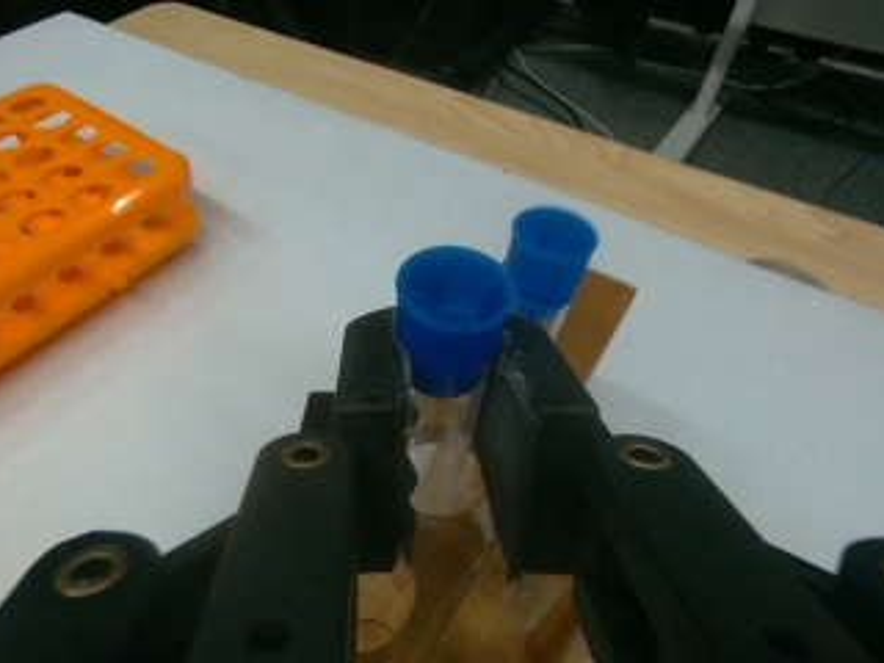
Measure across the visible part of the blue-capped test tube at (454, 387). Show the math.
Physical size ≈ 4.3 cm
Opposite edges: (454, 247), (454, 512)
Apparent size = 512 − 247 = 265 px
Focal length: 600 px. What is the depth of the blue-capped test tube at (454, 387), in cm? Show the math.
Distance = focal length × physical size ÷ apparent size = 600 × 4.3 ÷ 265 = 9.7 cm
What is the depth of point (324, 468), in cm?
6.9
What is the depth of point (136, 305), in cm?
27.5
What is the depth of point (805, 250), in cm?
32.5
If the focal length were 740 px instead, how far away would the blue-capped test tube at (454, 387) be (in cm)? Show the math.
Distance = focal length × physical size ÷ apparent size = 740 × 4.3 ÷ 265 = 12.0 cm
